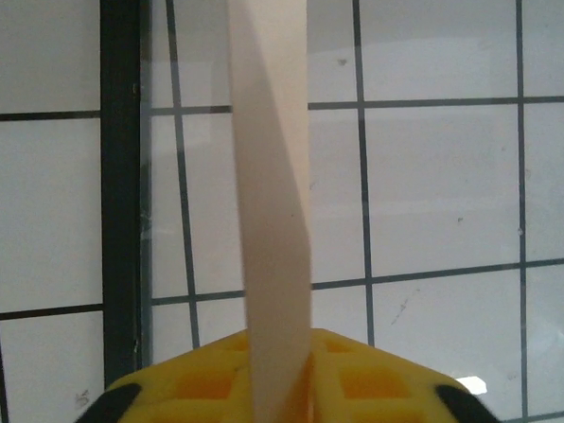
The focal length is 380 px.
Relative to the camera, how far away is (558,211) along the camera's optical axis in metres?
0.23

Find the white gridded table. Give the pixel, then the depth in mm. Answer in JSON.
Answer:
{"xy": [435, 188], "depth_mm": 217}

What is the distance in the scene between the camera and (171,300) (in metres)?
0.20

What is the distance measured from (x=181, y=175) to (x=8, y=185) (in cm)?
8.5

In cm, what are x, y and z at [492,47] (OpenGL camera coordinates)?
(12.3, 9.5, -21.6)

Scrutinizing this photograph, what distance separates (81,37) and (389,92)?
0.16 metres

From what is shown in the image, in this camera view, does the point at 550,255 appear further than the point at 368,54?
Yes

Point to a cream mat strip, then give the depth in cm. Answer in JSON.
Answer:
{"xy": [274, 169], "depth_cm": 5.9}

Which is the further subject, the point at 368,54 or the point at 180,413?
the point at 368,54

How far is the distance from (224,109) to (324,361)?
0.16 m

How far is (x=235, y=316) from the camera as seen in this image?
206 mm

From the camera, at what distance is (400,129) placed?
0.694 feet

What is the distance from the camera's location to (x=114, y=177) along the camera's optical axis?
188 millimetres

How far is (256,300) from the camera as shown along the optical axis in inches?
2.41

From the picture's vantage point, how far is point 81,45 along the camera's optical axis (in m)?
0.19

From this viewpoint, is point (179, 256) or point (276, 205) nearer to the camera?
point (276, 205)

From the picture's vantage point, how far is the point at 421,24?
20.9 cm

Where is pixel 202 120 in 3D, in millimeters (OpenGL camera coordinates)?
(-42, 48, -197)
